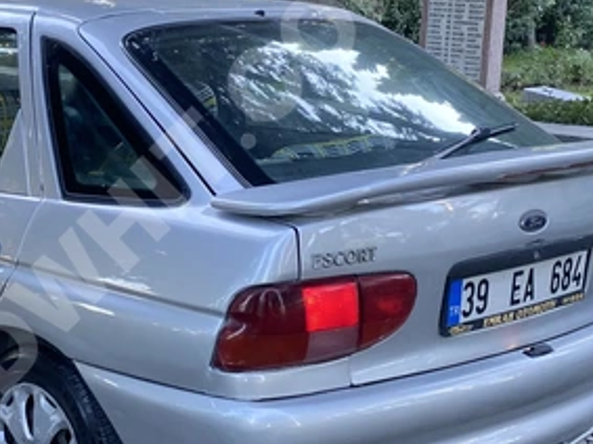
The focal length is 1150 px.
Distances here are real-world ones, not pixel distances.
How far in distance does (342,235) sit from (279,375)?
0.36 m

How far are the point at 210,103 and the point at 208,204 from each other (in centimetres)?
45

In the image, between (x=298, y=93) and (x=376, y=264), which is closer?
(x=376, y=264)

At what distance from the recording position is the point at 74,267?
9.81 feet

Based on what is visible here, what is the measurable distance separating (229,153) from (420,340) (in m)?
0.67

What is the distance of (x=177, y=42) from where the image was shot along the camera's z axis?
3.38 metres

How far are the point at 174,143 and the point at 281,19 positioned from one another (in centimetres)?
97

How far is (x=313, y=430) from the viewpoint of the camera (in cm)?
267

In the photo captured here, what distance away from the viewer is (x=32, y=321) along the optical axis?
306 centimetres

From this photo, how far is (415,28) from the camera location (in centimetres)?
1679

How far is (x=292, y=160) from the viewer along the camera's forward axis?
3.06 metres

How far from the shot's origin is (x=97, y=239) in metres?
2.97

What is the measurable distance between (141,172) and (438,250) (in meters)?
0.79

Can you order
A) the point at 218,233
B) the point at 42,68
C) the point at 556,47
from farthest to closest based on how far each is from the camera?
the point at 556,47, the point at 42,68, the point at 218,233

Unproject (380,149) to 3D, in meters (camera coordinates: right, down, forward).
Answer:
(0.23, -0.20, 3.25)

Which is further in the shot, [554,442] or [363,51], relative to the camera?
[363,51]

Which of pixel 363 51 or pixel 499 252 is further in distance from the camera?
pixel 363 51

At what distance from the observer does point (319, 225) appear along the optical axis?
2.71 metres

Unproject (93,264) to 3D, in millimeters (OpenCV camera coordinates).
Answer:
(-529, 112, 2951)

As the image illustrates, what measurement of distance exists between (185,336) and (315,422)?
36cm

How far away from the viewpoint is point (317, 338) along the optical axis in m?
2.71

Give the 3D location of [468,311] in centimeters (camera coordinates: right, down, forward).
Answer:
(44, 23, 301)

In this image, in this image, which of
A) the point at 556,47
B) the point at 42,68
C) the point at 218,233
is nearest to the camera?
the point at 218,233
